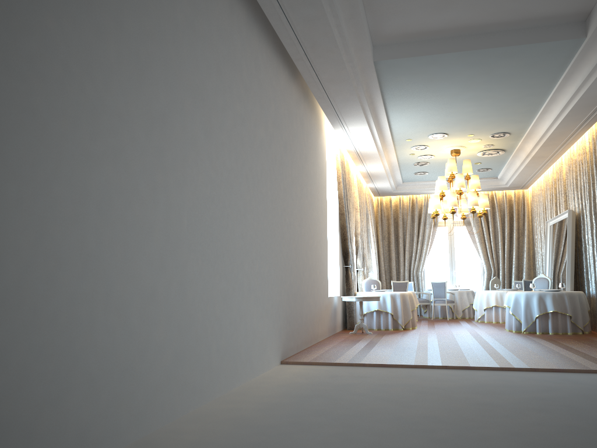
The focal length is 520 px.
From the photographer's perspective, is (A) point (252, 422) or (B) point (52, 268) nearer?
(B) point (52, 268)

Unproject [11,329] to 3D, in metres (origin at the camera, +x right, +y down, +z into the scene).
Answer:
(-1.35, 0.49, 2.43)

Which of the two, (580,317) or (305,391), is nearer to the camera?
(305,391)

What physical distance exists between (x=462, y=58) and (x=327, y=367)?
4892 millimetres

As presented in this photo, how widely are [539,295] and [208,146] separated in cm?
830

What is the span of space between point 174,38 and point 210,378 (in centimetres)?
290

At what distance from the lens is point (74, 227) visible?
2.89 m

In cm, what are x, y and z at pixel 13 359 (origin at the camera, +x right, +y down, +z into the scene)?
(-134, 64, 243)

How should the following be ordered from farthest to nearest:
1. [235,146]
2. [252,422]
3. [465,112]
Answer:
[465,112] → [235,146] → [252,422]

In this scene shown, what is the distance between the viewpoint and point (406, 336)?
10045mm

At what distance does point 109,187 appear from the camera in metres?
3.23

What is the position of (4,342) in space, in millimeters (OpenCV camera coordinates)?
(-1355, 548, 2387)

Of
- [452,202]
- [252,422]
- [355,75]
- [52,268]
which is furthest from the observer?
[452,202]

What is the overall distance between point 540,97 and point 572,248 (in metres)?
3.84

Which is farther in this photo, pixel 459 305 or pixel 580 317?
pixel 459 305

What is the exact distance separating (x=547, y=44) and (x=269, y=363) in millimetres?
5798

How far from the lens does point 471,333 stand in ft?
34.2

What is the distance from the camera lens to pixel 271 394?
16.0ft

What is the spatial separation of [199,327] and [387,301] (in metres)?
7.72

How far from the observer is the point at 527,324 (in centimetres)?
1045

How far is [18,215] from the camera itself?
8.20 ft

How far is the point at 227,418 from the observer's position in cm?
397

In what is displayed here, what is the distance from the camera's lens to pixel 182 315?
4.12 meters
